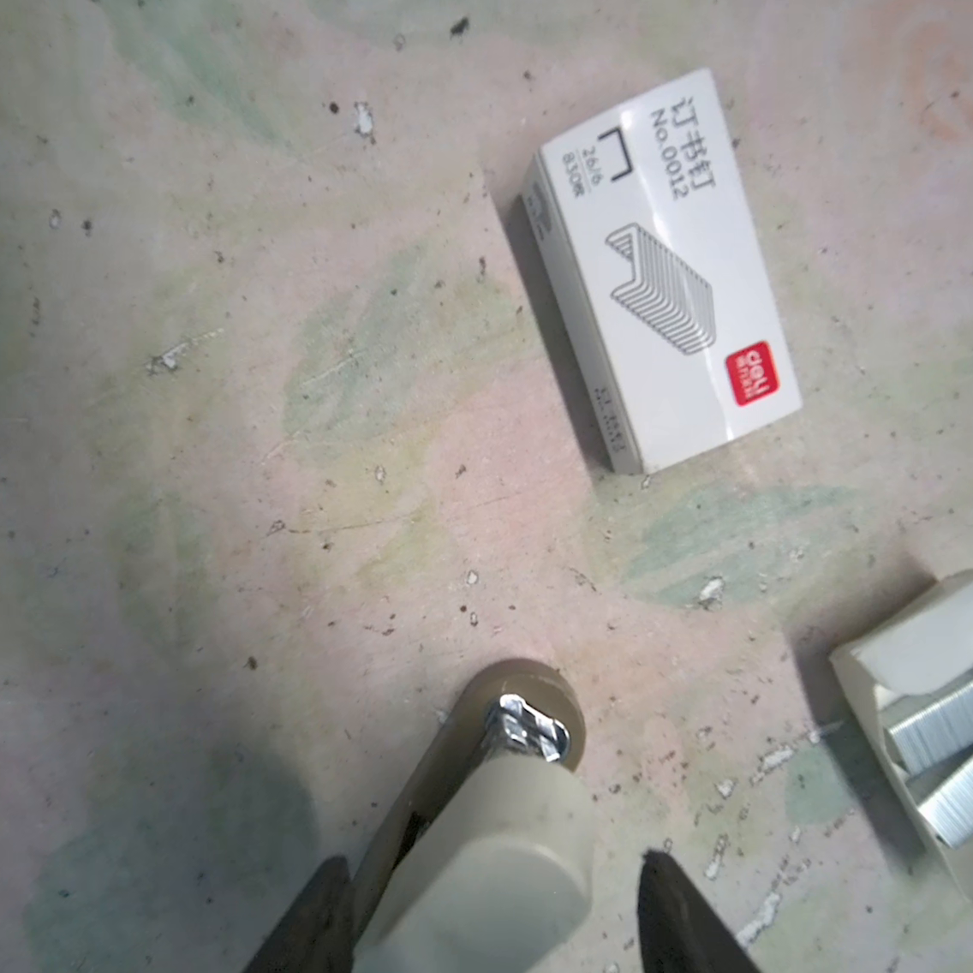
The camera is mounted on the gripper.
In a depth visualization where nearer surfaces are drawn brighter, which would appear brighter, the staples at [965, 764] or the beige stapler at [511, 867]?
the beige stapler
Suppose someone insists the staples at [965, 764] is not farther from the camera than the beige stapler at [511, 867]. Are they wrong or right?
wrong
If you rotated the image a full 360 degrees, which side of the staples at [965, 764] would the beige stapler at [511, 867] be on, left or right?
left
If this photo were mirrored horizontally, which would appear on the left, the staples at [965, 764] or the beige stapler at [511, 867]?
the staples
